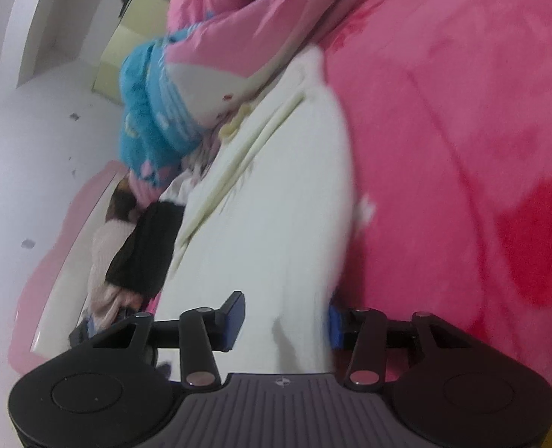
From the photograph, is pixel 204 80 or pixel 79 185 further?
pixel 79 185

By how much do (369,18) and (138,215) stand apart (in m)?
1.222

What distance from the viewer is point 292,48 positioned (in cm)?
45.4

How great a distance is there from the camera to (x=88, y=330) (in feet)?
2.558

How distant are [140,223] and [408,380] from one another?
2.628ft

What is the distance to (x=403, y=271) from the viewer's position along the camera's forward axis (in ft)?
0.387

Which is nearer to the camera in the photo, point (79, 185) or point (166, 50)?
point (166, 50)

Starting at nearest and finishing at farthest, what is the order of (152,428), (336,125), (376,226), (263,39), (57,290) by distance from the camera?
1. (152,428)
2. (376,226)
3. (336,125)
4. (263,39)
5. (57,290)

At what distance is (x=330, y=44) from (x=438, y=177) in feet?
1.339

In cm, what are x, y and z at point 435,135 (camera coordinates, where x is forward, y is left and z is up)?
(13.1, -8.7, 5.0)

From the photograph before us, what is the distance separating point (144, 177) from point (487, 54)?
3.302 ft

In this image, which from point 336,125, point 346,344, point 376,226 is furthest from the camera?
point 336,125

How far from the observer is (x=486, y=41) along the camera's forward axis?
116 mm

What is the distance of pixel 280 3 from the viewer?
363 millimetres

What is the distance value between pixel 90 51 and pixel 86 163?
1.534 m

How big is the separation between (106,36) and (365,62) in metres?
2.992

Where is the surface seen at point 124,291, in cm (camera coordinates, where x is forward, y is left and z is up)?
(69.0, 42.5, -18.5)

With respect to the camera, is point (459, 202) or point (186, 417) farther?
point (459, 202)

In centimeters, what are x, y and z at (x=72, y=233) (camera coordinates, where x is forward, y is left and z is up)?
(129.1, 115.5, -4.7)

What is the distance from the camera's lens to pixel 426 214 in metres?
0.119

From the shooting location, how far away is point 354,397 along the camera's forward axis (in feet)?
0.164

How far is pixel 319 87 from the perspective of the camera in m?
0.273

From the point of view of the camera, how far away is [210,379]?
0.186ft
